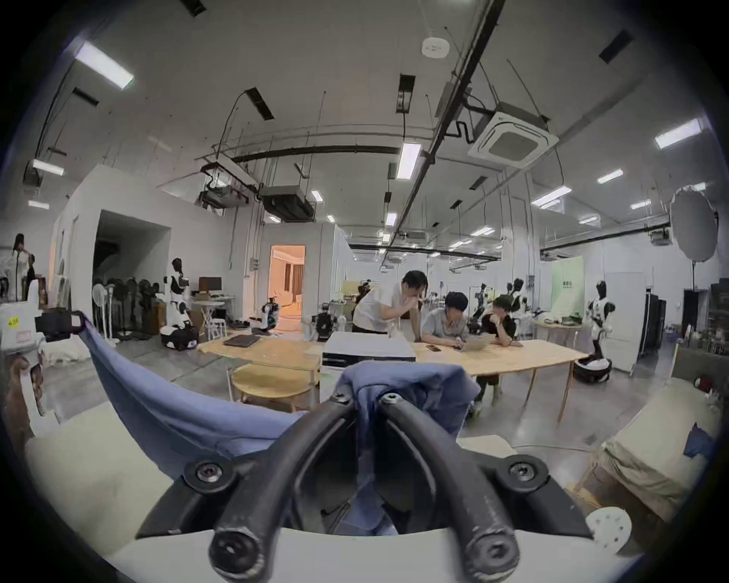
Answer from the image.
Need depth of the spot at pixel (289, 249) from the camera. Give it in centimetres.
The camera is 638.2 centimetres from the spot at pixel (289, 249).
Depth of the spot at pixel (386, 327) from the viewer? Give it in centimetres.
Depth: 202.8 centimetres.
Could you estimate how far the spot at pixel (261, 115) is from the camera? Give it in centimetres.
That's 375.3 centimetres.
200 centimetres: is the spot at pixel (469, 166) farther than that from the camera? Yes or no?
yes
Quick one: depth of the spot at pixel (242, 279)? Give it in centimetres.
That's 548.4 centimetres.
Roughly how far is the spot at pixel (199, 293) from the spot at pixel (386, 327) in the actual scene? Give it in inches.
They're about 185.2 inches apart.
